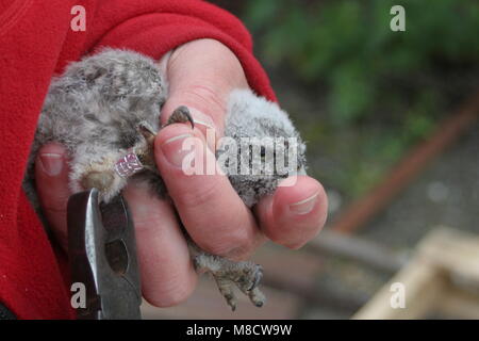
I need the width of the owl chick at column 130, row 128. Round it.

0.05 meters

